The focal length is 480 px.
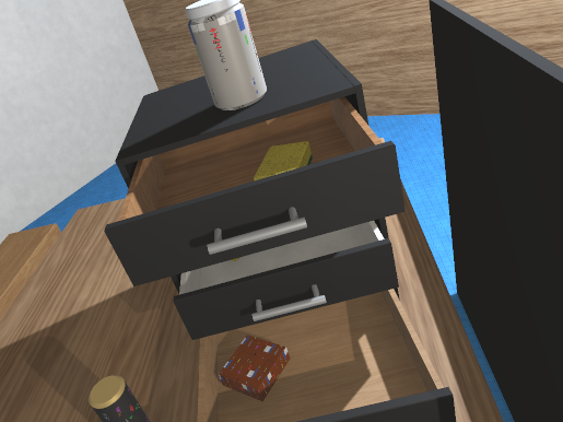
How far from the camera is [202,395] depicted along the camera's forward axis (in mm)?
658

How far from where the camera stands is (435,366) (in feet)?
2.322

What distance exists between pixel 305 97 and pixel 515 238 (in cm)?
54.2

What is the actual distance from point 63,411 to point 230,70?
63.8 centimetres

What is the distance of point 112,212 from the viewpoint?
1.407 metres

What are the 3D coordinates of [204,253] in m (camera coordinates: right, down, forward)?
(-0.086, 0.047, 0.526)

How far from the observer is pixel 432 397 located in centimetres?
56.6

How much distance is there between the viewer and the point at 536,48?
2436mm

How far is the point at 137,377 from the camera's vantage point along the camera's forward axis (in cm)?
81.9

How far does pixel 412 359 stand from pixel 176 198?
41.5cm

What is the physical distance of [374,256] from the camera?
67.4 centimetres

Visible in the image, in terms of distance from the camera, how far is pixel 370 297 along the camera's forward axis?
0.835 meters

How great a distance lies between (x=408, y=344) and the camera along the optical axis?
71.1 centimetres

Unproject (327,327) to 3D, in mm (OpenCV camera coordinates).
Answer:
(73, 193, 801)

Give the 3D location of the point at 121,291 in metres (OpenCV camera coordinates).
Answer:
(-0.364, 0.183, 1.049)
